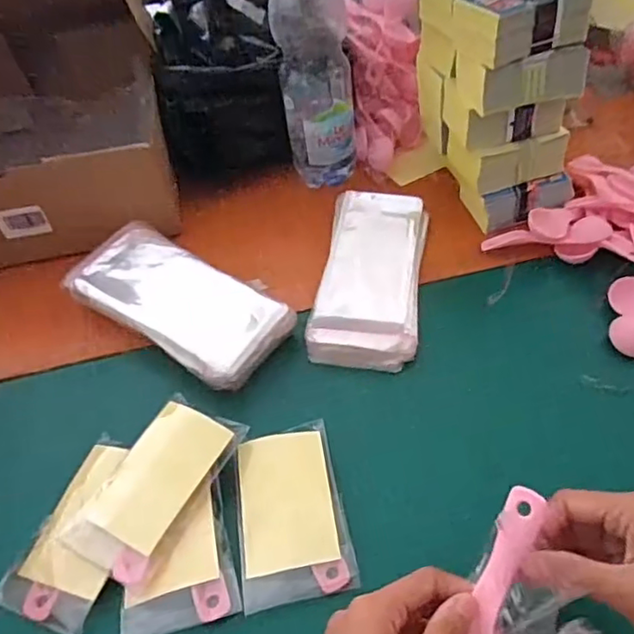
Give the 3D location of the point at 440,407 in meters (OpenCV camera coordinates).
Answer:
(0.097, 0.071, 0.455)

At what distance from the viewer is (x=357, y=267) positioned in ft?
1.676

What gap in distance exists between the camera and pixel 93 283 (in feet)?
1.642

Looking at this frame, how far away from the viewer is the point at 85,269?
1.677ft

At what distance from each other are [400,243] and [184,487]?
275mm

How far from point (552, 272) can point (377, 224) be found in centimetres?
16.7

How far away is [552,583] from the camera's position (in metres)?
0.282

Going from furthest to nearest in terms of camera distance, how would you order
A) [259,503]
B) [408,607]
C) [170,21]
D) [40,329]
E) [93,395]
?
1. [170,21]
2. [40,329]
3. [93,395]
4. [259,503]
5. [408,607]

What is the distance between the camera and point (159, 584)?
14.26 inches

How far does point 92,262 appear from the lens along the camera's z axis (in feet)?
1.697

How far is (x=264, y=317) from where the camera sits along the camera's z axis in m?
0.463

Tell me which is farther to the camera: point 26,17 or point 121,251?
point 26,17

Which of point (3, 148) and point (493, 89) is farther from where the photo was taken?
point (3, 148)

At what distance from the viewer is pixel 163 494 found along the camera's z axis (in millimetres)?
386

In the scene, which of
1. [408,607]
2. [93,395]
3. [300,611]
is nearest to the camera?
[408,607]

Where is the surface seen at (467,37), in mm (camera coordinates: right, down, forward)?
(123, -228, 473)

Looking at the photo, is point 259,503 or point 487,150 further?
point 487,150

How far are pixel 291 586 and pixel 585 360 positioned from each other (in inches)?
11.22

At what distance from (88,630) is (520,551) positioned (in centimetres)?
25.6

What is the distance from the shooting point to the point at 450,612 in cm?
28.5

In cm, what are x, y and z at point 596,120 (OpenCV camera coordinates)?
(32.4, -22.8, 65.9)

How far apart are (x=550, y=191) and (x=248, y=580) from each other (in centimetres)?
43.4

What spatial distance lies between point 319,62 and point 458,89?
0.125m
